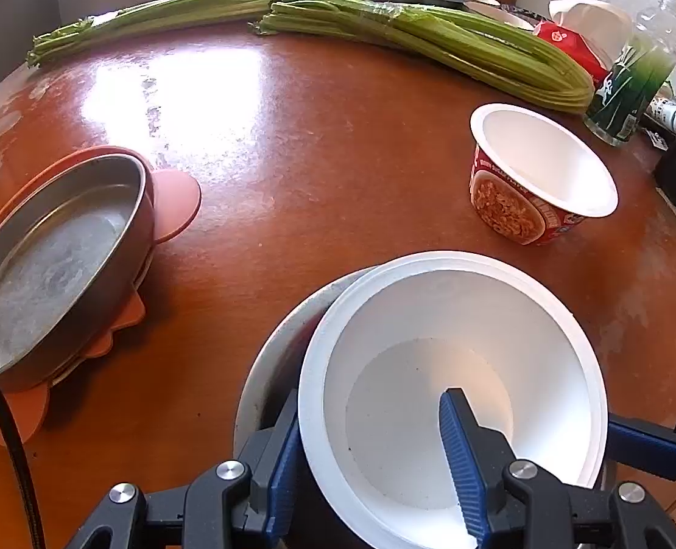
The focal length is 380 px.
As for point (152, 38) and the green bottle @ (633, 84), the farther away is point (152, 38).
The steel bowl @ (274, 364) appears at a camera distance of 5 inches.
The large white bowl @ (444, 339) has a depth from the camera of 6 inches.
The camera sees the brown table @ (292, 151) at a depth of 10 inches.
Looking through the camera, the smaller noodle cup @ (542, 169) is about 10 inches away.
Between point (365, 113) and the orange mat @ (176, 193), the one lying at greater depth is point (365, 113).
